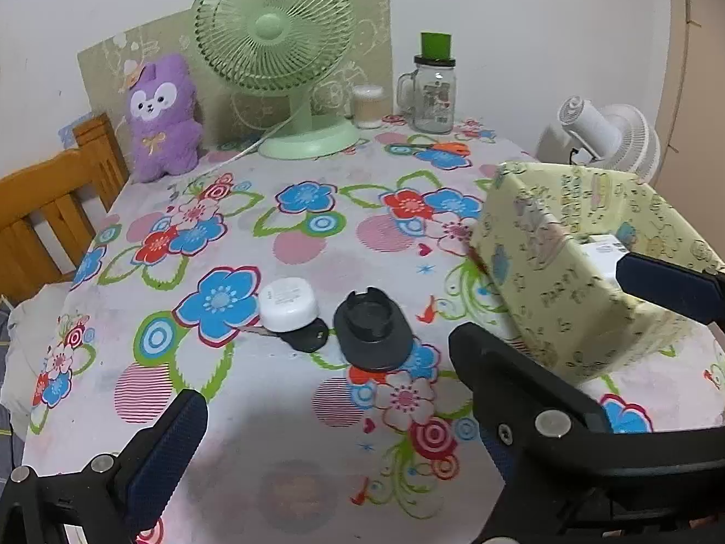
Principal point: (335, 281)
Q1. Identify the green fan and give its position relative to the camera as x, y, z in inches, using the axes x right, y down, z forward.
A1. (-3.0, -12.9, 11.3)

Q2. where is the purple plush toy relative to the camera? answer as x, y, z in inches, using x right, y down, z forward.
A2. (-11.0, -10.4, 17.6)

